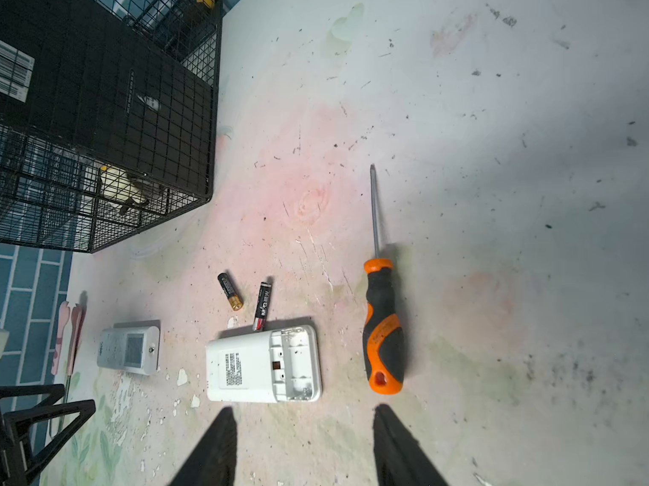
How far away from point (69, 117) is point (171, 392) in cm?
28.5

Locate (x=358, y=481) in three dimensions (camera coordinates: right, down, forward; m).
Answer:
(0.022, 0.152, 0.192)

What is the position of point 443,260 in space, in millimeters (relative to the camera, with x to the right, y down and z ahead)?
(75, 11, 193)

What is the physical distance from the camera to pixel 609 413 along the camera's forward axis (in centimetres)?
14.1

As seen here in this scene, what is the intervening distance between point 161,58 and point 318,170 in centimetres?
23.4

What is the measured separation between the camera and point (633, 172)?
0.509 feet

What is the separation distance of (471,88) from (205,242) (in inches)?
11.46

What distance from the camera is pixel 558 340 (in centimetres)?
15.6

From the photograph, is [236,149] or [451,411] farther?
[236,149]

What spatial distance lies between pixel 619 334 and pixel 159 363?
418 millimetres

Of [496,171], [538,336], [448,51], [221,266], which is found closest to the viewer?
[538,336]

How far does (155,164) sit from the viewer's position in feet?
0.961

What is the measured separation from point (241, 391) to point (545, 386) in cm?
21.1

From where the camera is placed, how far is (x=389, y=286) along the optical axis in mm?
196

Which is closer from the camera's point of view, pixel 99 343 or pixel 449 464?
pixel 449 464

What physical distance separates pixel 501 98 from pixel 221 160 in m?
0.285

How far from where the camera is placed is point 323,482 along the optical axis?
8.03 inches

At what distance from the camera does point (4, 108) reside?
19.8 cm

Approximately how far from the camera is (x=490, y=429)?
162mm

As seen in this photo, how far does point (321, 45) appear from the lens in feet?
0.959

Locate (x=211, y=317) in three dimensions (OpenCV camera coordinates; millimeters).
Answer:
(-126, 78, 306)

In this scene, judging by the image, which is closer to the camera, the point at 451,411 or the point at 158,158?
the point at 451,411

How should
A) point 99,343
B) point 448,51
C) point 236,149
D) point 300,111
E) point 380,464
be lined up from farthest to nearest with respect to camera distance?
point 99,343, point 236,149, point 300,111, point 448,51, point 380,464
